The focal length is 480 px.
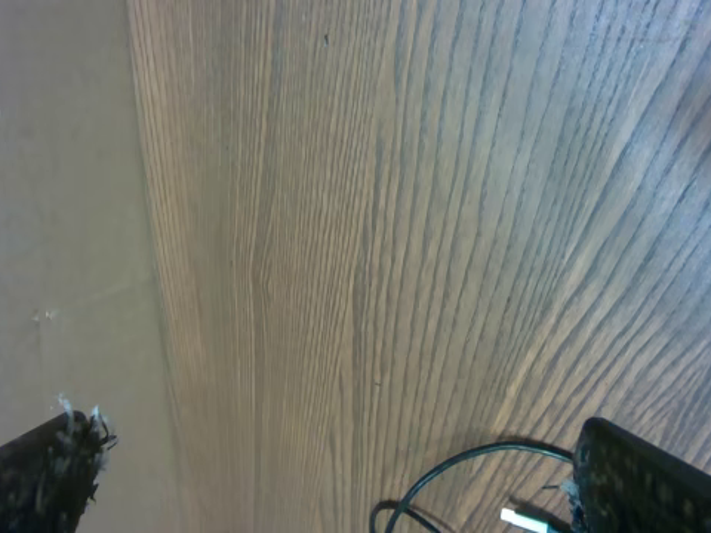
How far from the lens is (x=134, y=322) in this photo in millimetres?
527

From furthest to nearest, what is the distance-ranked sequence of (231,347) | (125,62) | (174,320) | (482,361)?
1. (174,320)
2. (231,347)
3. (125,62)
4. (482,361)

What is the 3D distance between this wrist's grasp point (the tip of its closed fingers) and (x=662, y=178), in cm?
18.4

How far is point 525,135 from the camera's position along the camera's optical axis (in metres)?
0.230

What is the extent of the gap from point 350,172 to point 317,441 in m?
0.261

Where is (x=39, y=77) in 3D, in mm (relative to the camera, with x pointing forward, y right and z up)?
(354, -239, 143)

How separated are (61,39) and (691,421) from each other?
47.2 cm

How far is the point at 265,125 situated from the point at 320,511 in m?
0.378

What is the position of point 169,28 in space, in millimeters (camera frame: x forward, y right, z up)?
(355, -140, 179)

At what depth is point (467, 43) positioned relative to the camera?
0.753 feet

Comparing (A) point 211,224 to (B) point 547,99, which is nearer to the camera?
(B) point 547,99

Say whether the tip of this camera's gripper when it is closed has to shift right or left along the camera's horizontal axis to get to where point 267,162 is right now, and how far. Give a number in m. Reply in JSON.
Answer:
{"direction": "left", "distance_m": 0.061}

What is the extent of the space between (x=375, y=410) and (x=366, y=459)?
0.059 metres

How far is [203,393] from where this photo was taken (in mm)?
546

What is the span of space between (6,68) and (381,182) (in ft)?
0.932

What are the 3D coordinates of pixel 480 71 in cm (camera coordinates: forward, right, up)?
(23.1, 6.0, 9.4)

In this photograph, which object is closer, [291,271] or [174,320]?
[291,271]

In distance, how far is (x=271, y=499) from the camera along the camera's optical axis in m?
0.542

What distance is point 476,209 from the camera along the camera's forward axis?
25.9cm

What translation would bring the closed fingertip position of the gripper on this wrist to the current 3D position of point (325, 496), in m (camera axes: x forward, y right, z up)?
(0.370, -0.027, -0.189)

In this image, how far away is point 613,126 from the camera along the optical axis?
206 millimetres

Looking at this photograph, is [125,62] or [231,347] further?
[231,347]

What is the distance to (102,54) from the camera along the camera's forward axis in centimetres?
38.2

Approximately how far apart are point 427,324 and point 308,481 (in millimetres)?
259

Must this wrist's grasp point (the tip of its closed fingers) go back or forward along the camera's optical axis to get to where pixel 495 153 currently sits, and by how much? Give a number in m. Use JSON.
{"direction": "forward", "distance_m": 0.147}

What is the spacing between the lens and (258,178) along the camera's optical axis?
355 mm

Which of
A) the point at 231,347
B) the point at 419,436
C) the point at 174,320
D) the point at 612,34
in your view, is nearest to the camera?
the point at 612,34
